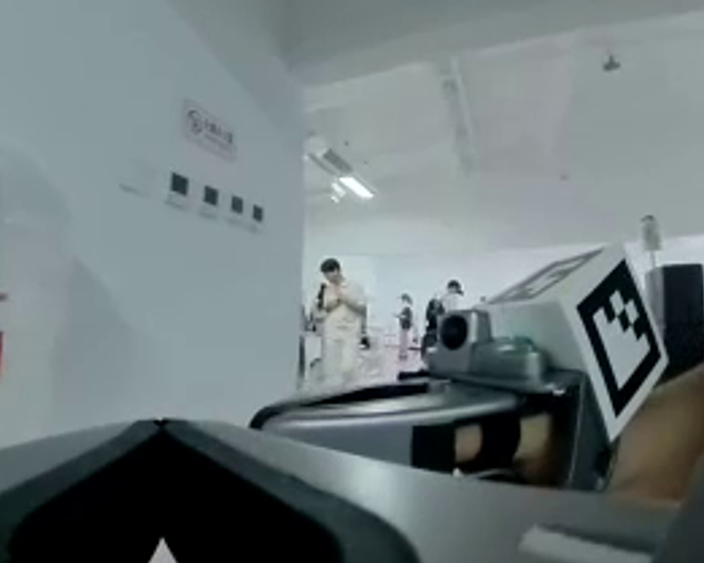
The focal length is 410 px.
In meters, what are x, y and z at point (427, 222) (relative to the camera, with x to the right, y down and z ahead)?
(0.958, -0.726, 5.422)

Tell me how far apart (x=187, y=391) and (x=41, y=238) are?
68.8 centimetres

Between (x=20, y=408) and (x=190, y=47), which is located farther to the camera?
(x=190, y=47)

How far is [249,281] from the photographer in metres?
1.244

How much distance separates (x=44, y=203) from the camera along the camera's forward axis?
36.0cm

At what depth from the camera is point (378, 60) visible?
1.561m

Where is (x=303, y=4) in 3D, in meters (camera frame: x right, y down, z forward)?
(-0.119, -1.172, 1.541)

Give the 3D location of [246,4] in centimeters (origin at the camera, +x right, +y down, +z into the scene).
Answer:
(-31.2, -103.6, 129.8)

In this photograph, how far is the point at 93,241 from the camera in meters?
0.671

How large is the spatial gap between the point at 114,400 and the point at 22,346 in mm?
454

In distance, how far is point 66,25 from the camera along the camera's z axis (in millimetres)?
573

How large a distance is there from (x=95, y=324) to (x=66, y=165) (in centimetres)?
32.5

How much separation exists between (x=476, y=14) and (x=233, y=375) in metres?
1.481

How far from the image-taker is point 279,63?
1508mm

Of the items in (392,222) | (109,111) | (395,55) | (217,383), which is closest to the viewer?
(109,111)

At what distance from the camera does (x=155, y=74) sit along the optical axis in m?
0.835

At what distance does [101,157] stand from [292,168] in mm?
937

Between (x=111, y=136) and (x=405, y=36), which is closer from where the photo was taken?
(x=111, y=136)

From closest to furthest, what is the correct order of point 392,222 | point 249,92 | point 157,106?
1. point 157,106
2. point 249,92
3. point 392,222

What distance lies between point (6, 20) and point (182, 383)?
0.903m

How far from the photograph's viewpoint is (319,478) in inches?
3.09

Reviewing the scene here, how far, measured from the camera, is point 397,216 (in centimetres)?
543.5
